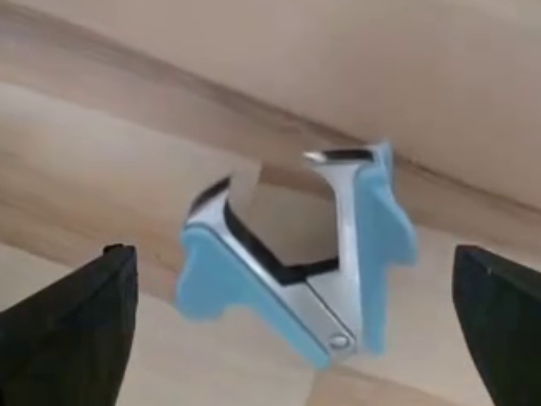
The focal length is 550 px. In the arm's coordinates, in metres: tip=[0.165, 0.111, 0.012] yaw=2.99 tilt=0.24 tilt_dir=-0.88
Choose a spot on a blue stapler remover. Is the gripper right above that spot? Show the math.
Blue stapler remover: at (300, 273)
Where the gripper would land: (313, 233)
Offset right in the image ~ -0.002 m
Offset up in the image ~ -0.004 m
Image right, in the arm's axes = (cos(yaw), sin(yaw)) = (cos(2.99), sin(2.99)) = (-0.989, 0.151)
Image up, in the arm's axes = (-sin(yaw), cos(yaw)) = (-0.151, -0.989)
Move = offset right * image right + offset up * image up = -0.002 * (-0.989, 0.151) + (-0.004) * (-0.151, -0.989) = (0.003, 0.004) m
Goal = tip + move = (0.165, 0.111) + (0.003, 0.004) = (0.168, 0.115) m
Length of the move = sqrt(0.003**2 + 0.004**2) = 0.005 m
Lined up (within 0.02 m)? 0.005 < 0.02, so yes
